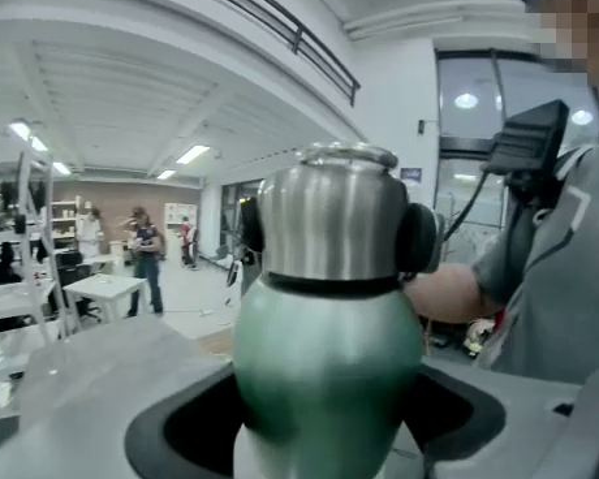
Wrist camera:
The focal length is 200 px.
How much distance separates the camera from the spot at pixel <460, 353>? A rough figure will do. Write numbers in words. One hundred sixty-four centimetres
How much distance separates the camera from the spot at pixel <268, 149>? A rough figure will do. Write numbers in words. Three hundred sixty-nine centimetres
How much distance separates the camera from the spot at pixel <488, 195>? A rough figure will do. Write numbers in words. One hundred eighty-six centimetres
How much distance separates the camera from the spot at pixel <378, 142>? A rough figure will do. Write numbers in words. Two hundred sixty-three centimetres
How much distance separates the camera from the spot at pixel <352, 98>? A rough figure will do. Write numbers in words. Two hundred seventy-five centimetres
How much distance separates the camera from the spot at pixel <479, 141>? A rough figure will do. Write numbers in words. One hundred eighty-eight centimetres
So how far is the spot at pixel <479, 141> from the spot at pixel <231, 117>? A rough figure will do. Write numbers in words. Three hundred thirty-two centimetres
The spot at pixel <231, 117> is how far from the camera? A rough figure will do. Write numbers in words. Two hundred forty-nine centimetres
